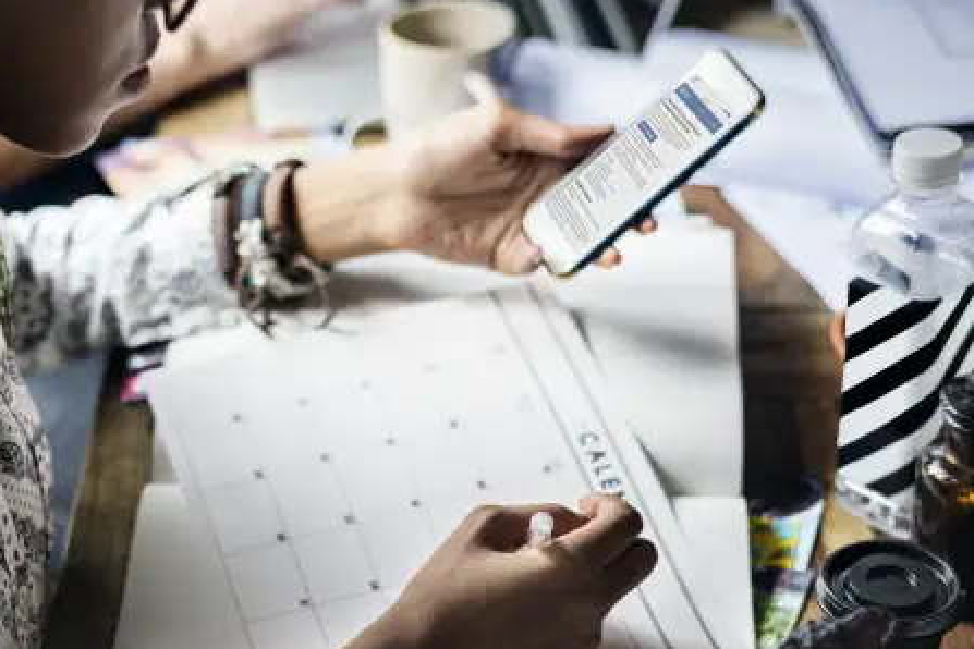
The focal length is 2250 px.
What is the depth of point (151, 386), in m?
1.120
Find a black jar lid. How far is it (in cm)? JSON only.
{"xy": [892, 586], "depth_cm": 92.0}
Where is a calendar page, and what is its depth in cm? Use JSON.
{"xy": [395, 488], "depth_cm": 105.3}
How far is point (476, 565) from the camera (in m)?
0.964
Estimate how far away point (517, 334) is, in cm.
113.0
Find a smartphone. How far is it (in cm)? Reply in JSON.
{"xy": [643, 164], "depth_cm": 106.3}
